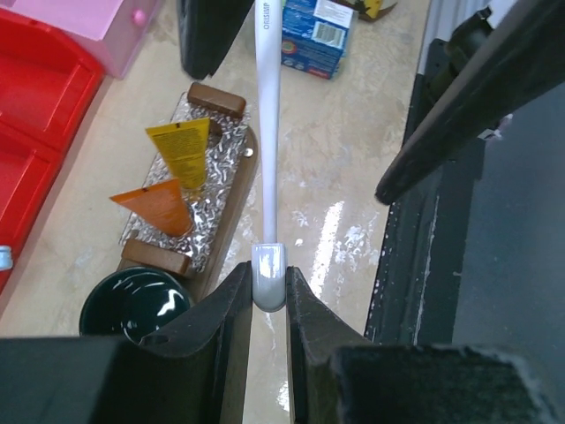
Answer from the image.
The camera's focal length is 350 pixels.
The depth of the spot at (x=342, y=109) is 50 cm.
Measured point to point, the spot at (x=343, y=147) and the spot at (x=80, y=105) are 34 cm apart.
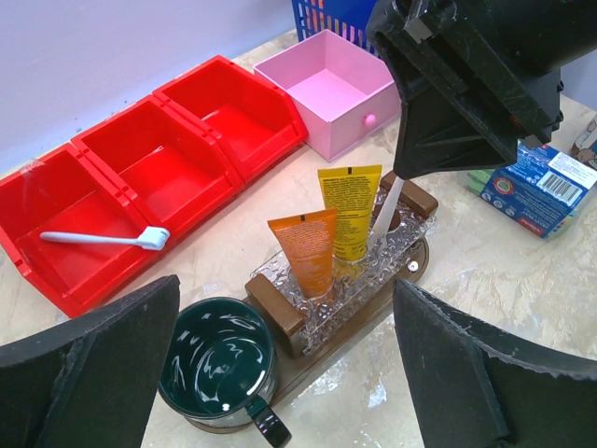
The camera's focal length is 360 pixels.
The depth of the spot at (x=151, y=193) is 49 cm.
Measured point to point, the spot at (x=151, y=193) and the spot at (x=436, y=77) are 43 cm apart.
